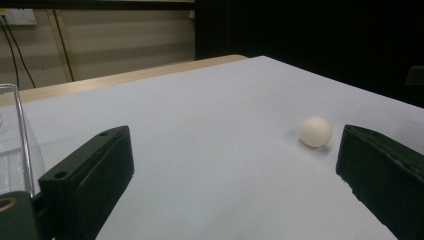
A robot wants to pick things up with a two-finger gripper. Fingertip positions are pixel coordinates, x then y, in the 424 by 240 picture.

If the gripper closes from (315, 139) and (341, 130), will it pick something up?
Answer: No

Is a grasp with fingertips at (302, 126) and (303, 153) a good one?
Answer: Yes

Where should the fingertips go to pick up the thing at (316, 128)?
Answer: [[280, 128], [346, 152]]

